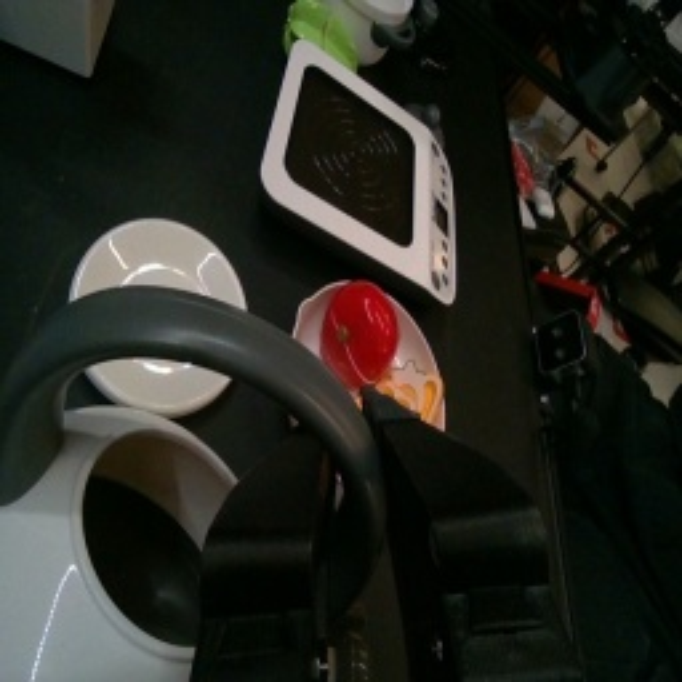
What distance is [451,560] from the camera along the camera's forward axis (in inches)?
2.78

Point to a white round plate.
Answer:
(155,273)

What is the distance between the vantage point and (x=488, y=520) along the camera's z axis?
7.2 centimetres

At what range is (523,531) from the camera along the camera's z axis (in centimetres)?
7.2

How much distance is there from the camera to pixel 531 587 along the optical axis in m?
0.071
